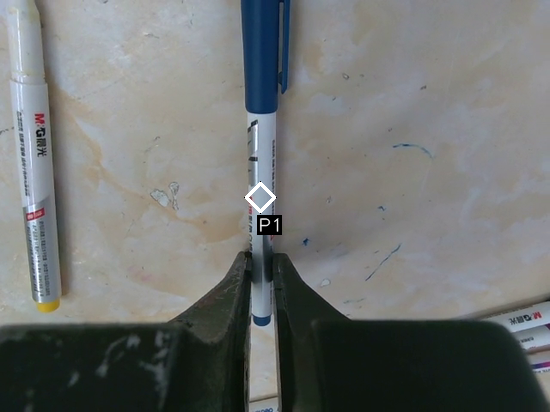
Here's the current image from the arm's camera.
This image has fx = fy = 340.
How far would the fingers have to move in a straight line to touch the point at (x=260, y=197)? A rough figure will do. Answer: Distance is 3 cm.
